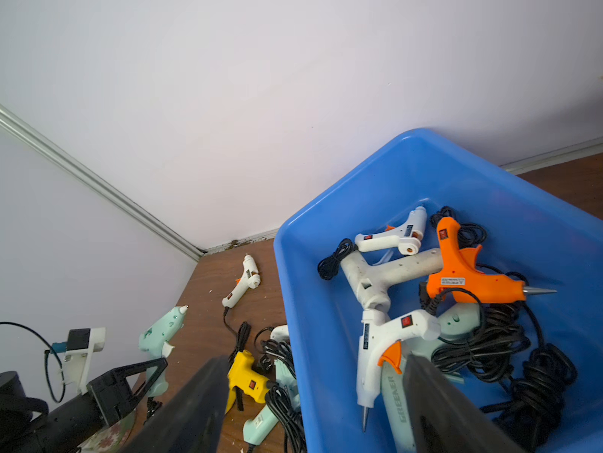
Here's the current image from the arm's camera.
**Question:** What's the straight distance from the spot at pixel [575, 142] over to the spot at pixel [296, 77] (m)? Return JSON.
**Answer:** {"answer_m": 0.42}

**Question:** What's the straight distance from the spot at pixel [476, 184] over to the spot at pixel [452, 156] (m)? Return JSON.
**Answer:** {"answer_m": 0.04}

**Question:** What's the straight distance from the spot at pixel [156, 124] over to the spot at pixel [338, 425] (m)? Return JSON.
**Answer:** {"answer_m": 0.57}

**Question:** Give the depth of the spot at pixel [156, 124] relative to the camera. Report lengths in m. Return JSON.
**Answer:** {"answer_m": 0.52}

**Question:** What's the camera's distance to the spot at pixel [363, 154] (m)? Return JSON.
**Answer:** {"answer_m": 0.46}

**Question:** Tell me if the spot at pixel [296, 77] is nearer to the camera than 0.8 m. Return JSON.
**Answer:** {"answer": true}

